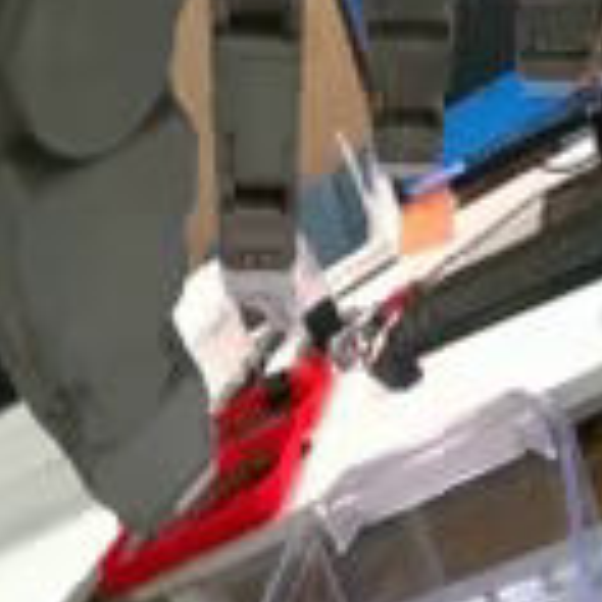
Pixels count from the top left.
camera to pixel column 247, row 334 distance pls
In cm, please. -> 132.7
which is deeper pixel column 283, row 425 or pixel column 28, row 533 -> pixel column 28, row 533
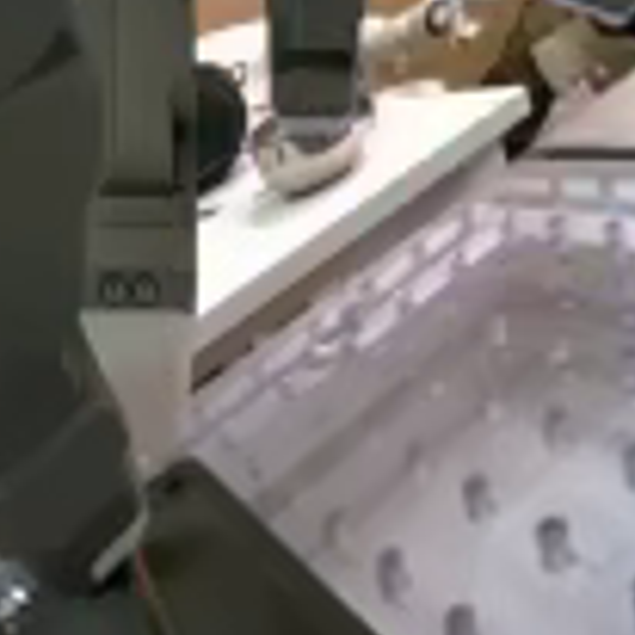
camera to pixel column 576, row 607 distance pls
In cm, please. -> 15.6
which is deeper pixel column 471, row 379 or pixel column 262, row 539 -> pixel column 471, row 379
